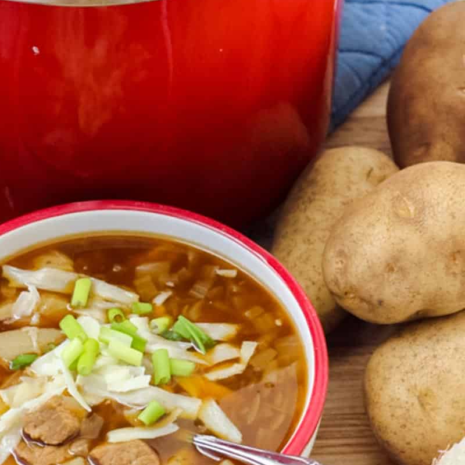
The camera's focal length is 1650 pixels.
| measured depth of the russet potato seen at (322, 214) (cm) | 66.5 |
| the point at (168, 54) depth (from camera) (cm) | 60.1 |
| the point at (107, 318) depth value (cm) | 61.9 |
| distance from camera to the point at (329, 204) (cm) | 66.6 |
| the point at (463, 331) depth value (cm) | 61.3 |
